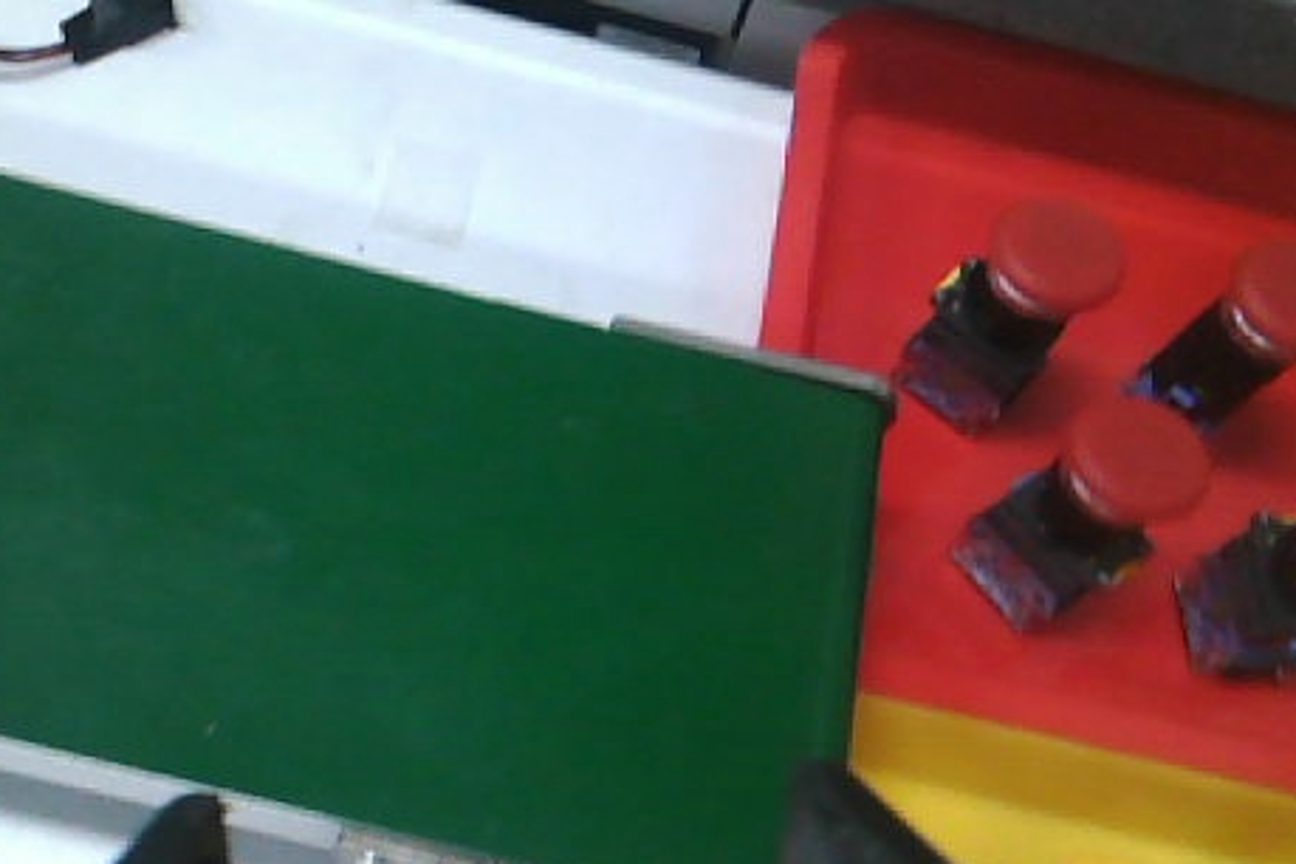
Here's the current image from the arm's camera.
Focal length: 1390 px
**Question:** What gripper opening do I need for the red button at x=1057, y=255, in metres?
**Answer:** 0.036 metres

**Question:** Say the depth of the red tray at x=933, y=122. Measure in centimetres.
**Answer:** 49.8 centimetres

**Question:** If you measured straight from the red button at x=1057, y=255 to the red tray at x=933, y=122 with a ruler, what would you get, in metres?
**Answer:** 0.130 metres

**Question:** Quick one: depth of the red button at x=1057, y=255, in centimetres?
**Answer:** 38.7 centimetres

